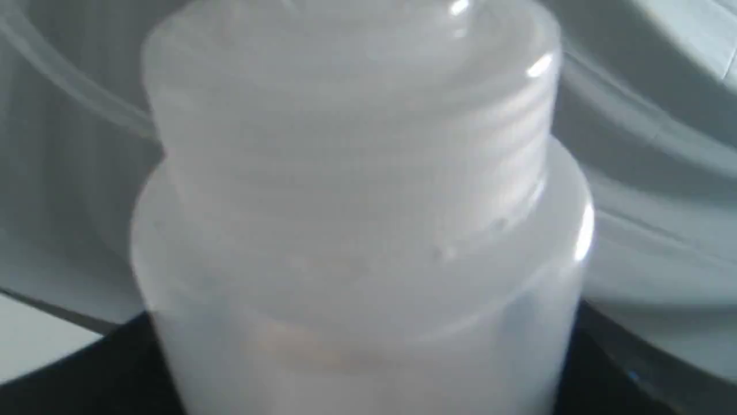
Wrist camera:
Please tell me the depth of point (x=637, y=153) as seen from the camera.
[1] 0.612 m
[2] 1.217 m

1

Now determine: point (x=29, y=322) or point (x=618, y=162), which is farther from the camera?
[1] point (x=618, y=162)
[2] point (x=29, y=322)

1

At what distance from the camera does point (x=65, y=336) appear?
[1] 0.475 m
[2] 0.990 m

1

